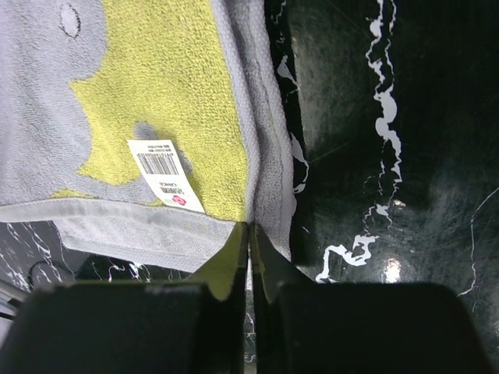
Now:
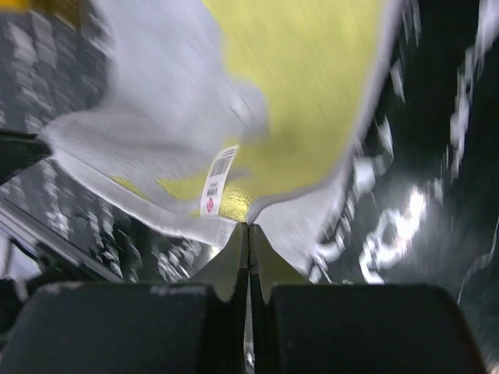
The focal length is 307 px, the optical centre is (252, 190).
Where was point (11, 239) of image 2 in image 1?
out of view
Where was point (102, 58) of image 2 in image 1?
out of view
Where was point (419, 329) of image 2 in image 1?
on the gripper
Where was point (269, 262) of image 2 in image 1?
on the gripper
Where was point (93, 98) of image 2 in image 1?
out of view
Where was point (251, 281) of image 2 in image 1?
on the gripper
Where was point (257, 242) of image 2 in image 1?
on the gripper
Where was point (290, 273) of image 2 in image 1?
on the gripper
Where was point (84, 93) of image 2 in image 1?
out of view
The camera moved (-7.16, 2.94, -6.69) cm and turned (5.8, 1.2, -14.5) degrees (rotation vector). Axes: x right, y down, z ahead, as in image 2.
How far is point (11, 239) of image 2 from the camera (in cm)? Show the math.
Match in image 1: out of view, so can't triangulate
Estimated depth ≈ 64.9 cm
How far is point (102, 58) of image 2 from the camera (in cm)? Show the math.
Match in image 1: out of view, so can't triangulate
Estimated depth ≈ 32.6 cm
